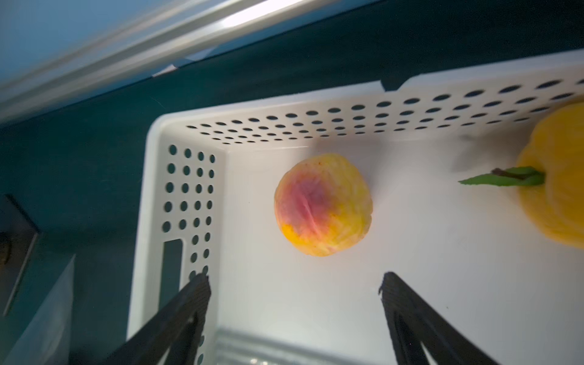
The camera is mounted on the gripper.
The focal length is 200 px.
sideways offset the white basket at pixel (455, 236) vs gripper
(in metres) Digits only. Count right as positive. 0.123
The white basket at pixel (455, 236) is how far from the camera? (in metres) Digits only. 0.156
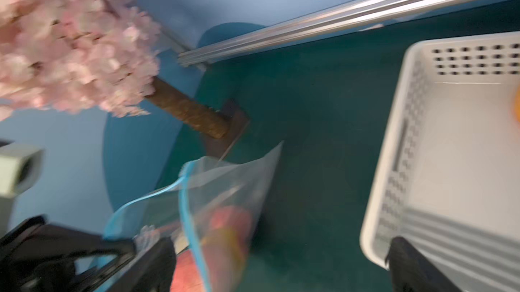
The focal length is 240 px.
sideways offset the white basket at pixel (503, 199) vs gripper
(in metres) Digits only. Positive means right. 0.247
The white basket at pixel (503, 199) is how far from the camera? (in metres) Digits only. 0.265
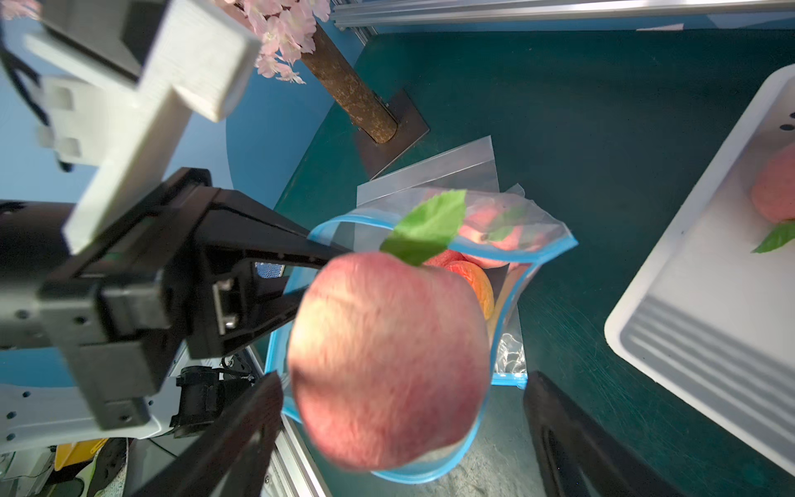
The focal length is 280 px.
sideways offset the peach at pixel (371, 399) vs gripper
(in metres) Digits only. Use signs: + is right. -0.009
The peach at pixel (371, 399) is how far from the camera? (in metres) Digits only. 0.086
